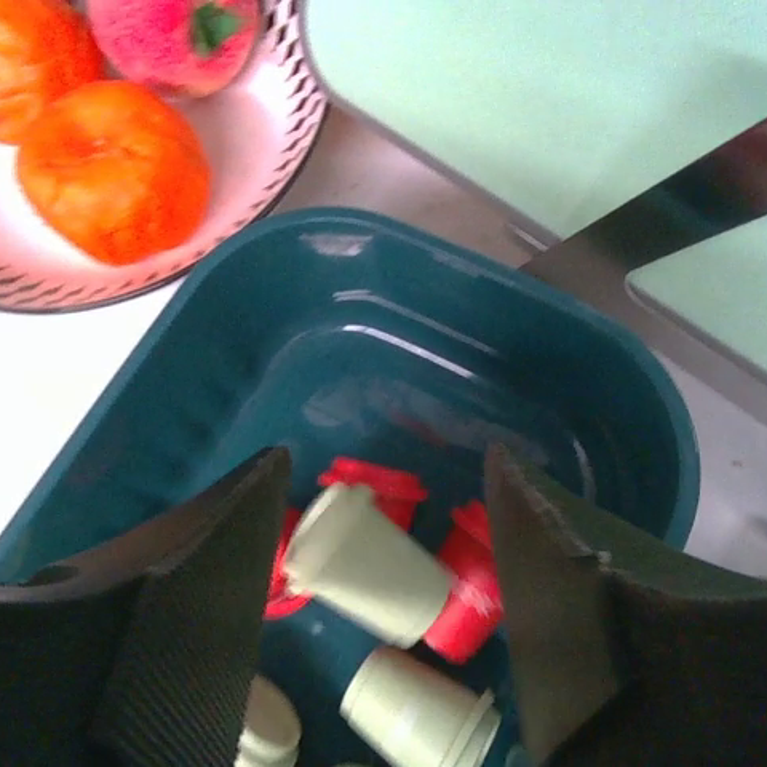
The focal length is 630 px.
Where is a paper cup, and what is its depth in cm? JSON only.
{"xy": [352, 558], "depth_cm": 17.8}
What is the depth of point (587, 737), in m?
0.07
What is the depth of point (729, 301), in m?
0.17
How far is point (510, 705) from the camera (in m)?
0.20
